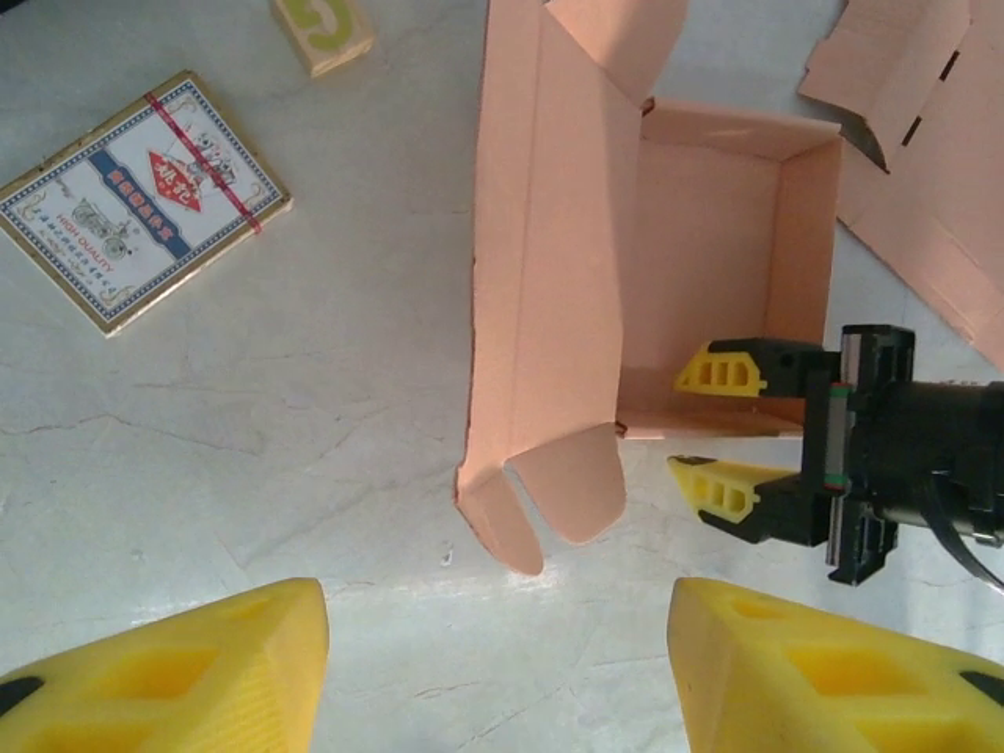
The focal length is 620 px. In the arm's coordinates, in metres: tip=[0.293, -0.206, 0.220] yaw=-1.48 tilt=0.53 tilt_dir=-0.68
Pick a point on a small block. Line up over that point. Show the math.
Small block: pixel (322, 29)
Spot straight below the gripper: (328, 424)
Offset right in the picture ≈ 0.000 m
Offset up in the picture ≈ 0.163 m
Picture right, in the arm's axes = (cos(yaw), sin(yaw)) = (cos(-1.48), sin(-1.48)) = (0.091, -0.996)
Picture up, in the arm's axes = (-sin(yaw), cos(yaw)) = (0.996, 0.091)
Move = offset right · picture right + offset up · picture up = 0.000 · (0.091, -0.996) + 0.163 · (0.996, 0.091) = (0.162, 0.015) m
New position = tip + move = (0.293, -0.206) + (0.162, 0.015) = (0.455, -0.191) m
Length of the move = √(0.162² + 0.015²) = 0.163 m
Already lined up (within 0.02 m)? 0.163 ≥ 0.02, so no
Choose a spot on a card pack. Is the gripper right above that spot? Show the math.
Card pack: pixel (146, 198)
Spot straight below the gripper: (328, 424)
Offset right in the picture ≈ -0.066 m
Offset up in the picture ≈ 0.092 m
Picture right, in the arm's axes = (cos(yaw), sin(yaw)) = (cos(-1.48), sin(-1.48)) = (0.091, -0.996)
Picture up, in the arm's axes = (-sin(yaw), cos(yaw)) = (0.996, 0.091)
Move = offset right · picture right + offset up · picture up = -0.066 · (0.091, -0.996) + 0.092 · (0.996, 0.091) = (0.086, 0.074) m
New position = tip + move = (0.293, -0.206) + (0.086, 0.074) = (0.379, -0.132) m
Length of the move = √(0.086² + 0.074²) = 0.113 m
Lined up (within 0.02 m)? 0.113 ≥ 0.02, so no
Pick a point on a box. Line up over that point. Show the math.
Box: pixel (706, 267)
Spot straight below the gripper: (328, 424)
Offset right in the picture ≈ 0.204 m
Offset up in the picture ≈ 0.074 m
Picture right, in the arm's axes = (cos(yaw), sin(yaw)) = (cos(-1.48), sin(-1.48)) = (0.091, -0.996)
Picture up, in the arm's axes = (-sin(yaw), cos(yaw)) = (0.996, 0.091)
Move = offset right · picture right + offset up · picture up = 0.204 · (0.091, -0.996) + 0.074 · (0.996, 0.091) = (0.092, -0.196) m
New position = tip + move = (0.293, -0.206) + (0.092, -0.196) = (0.385, -0.402) m
Length of the move = √(0.092² + (-0.196)²) = 0.217 m
Already lined up (within 0.02 m)? 0.217 ≥ 0.02, so no
